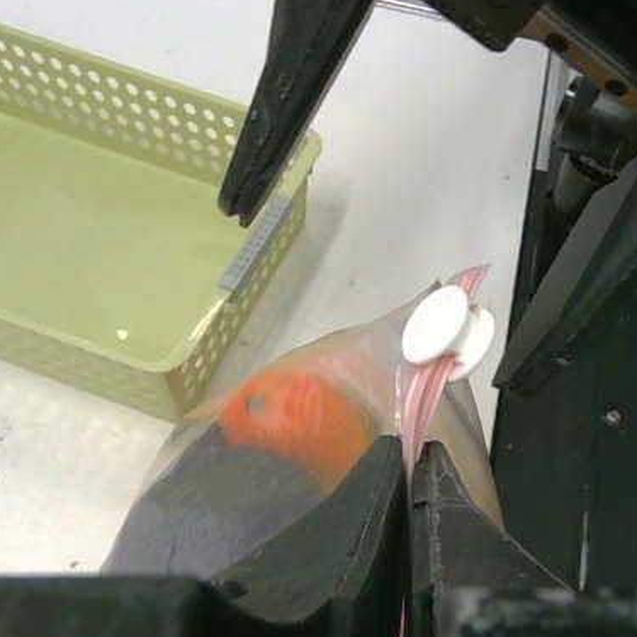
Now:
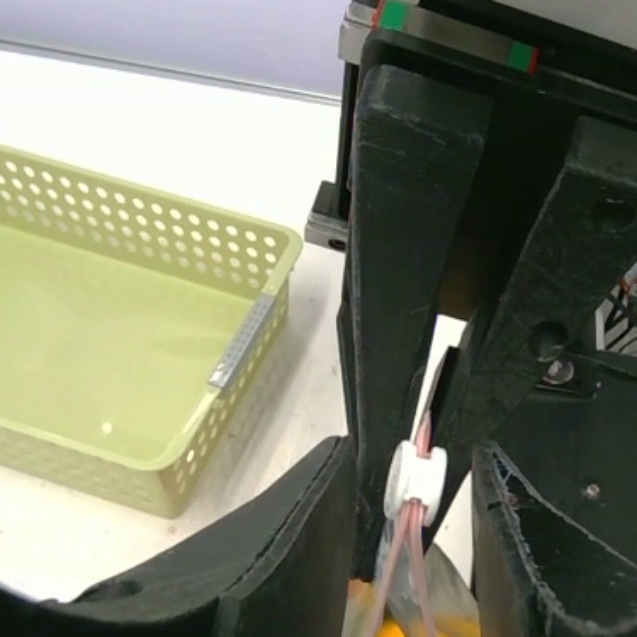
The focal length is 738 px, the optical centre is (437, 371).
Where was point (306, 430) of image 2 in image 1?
[320, 342]
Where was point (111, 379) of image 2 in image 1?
[121, 280]
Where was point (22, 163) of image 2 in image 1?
[30, 48]
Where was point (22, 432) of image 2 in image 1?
[27, 327]
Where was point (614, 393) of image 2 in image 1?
out of view
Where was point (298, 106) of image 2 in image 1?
hidden
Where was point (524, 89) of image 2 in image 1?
moved
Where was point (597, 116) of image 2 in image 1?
moved
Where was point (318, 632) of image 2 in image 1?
on the gripper
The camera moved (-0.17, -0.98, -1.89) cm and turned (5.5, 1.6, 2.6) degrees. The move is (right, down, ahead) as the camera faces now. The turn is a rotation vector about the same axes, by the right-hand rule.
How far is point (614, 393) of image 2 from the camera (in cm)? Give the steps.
Same point in image 1: out of view, so can't triangulate
Depth ≈ 57.2 cm
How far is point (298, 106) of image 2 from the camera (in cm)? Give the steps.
Same point in image 1: hidden, so can't triangulate
Depth ≈ 75.4 cm
